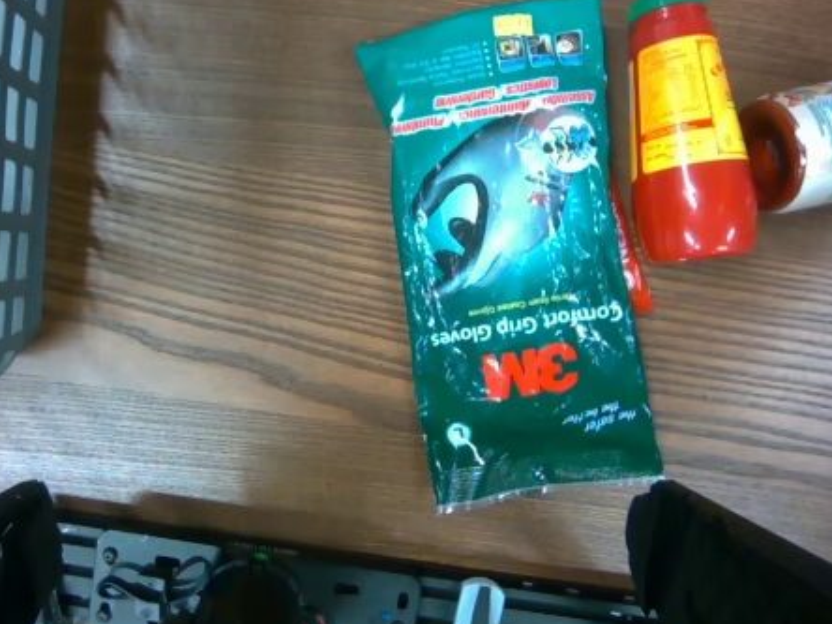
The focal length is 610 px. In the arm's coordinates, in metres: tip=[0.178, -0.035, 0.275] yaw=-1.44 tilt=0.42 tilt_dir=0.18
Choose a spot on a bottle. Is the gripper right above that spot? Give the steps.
Bottle: pixel (692, 175)
Spot straight below the gripper: (361, 334)
Error right in the image ≈ 0.175 m
Error up in the image ≈ 0.093 m
Image right, in the arm's axes = (cos(yaw), sin(yaw)) = (cos(-1.44), sin(-1.44)) = (0.130, -0.991)
Image up, in the arm's axes = (-sin(yaw), cos(yaw)) = (0.991, 0.130)
Move = error right * image right + error up * image up = 0.175 * (0.130, -0.991) + 0.093 * (0.991, 0.130) = (0.115, -0.161) m
Goal = tip + move = (0.178, -0.035) + (0.115, -0.161) = (0.293, -0.196) m
Length of the move = sqrt(0.115^2 + (-0.161)^2) = 0.198 m
Lined up (within 0.02 m)? 0.198 >= 0.02, so no
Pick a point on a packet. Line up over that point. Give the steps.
Packet: pixel (488, 81)
Spot straight below the gripper: (361, 334)
Error right in the image ≈ 0.069 m
Error up in the image ≈ 0.146 m
Image right, in the arm's axes = (cos(yaw), sin(yaw)) = (cos(-1.44), sin(-1.44)) = (0.130, -0.991)
Image up, in the arm's axes = (-sin(yaw), cos(yaw)) = (0.991, 0.130)
Move = error right * image right + error up * image up = 0.069 * (0.130, -0.991) + 0.146 * (0.991, 0.130) = (0.154, -0.049) m
Goal = tip + move = (0.178, -0.035) + (0.154, -0.049) = (0.332, -0.084) m
Length of the move = sqrt(0.154^2 + (-0.049)^2) = 0.162 m
Lined up to begin with (within 0.02 m)? 0.162 >= 0.02, so no
